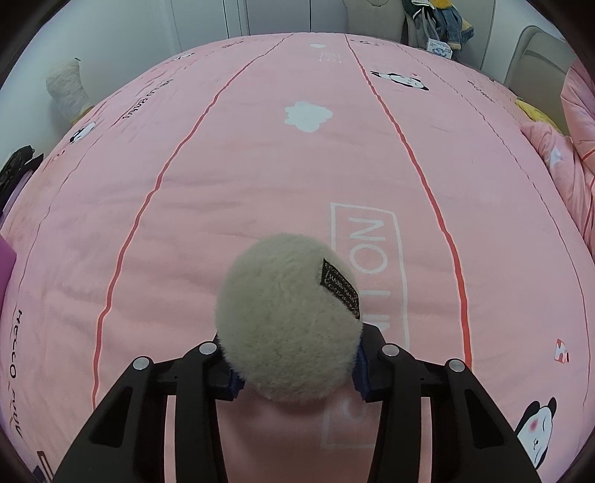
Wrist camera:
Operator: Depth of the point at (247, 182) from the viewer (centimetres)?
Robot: Looks like 17.6 centimetres.
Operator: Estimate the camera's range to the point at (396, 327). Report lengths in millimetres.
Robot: It's roughly 117 millimetres from the lens.
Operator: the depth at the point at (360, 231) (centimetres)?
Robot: Its depth is about 15.0 centimetres.
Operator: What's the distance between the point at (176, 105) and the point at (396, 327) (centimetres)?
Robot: Roughly 42.7 centimetres in a straight line.
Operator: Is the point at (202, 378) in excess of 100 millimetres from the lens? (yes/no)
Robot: no
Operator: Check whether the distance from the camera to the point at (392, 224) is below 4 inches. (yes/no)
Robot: no
